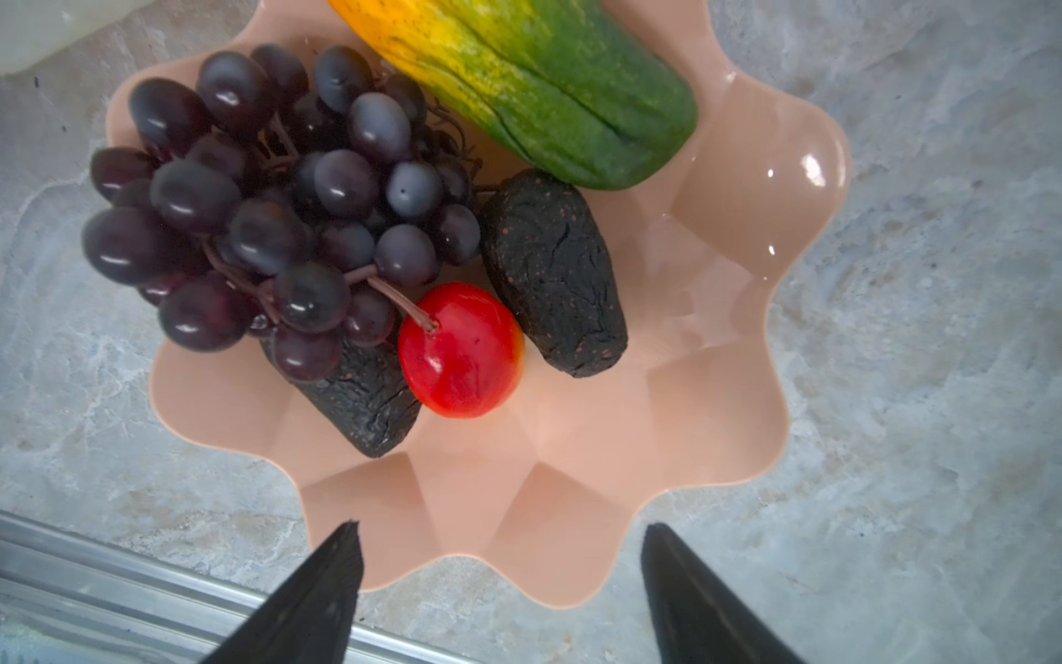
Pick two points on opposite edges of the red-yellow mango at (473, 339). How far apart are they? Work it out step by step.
True span ≈ 4.4 cm
Endpoints: (416, 397), (506, 307)
Span in pixels = √((506 − 416)² + (397 − 307)²) = 127 px
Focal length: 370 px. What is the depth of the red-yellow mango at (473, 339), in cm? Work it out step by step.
Distance = focal length × true span ÷ span in pixels = 370 × 4.4 ÷ 127 = 12.8 cm
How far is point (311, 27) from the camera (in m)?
0.13
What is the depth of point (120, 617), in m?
0.25
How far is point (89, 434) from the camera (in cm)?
22.5
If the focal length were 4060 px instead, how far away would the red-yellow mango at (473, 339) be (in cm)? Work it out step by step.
Distance = focal length × true span ÷ span in pixels = 4060 × 4.4 ÷ 127 = 140.7 cm
